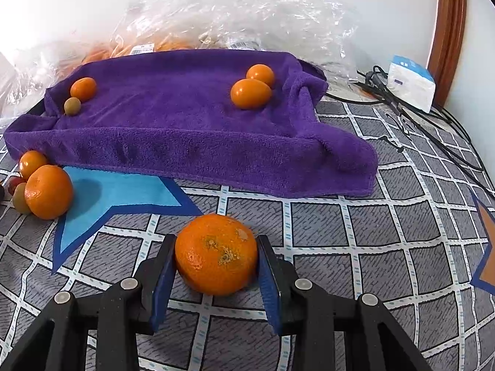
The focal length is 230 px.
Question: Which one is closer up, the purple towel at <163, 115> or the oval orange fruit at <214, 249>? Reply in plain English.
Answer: In the depth comparison of the purple towel at <163, 115> and the oval orange fruit at <214, 249>, the closer one is the oval orange fruit.

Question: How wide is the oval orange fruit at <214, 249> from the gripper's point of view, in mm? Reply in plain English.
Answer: The true width of the oval orange fruit at <214, 249> is 37 mm.

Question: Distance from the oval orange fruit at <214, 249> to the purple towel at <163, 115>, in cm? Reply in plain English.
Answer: Measured point to point, the purple towel at <163, 115> and the oval orange fruit at <214, 249> are 16.8 cm apart.

